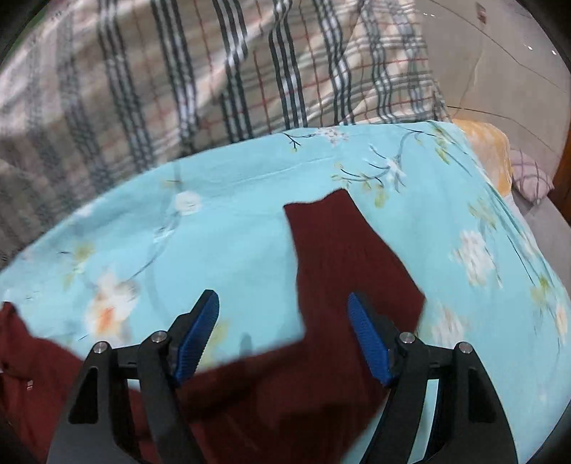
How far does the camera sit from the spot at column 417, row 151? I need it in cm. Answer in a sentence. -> The spot at column 417, row 151 sits 21.9 centimeters from the camera.
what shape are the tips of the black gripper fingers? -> they're narrow with rounded ends.
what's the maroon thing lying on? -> a light blue floral sheet
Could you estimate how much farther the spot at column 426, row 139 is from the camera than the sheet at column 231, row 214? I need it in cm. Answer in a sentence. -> The depth offset of the spot at column 426, row 139 relative to the sheet at column 231, row 214 is 3.8 centimeters.
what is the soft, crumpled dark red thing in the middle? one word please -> cloth
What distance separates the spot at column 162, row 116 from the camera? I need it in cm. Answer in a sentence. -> Looking through the camera, the spot at column 162, row 116 is about 15.6 centimeters away.
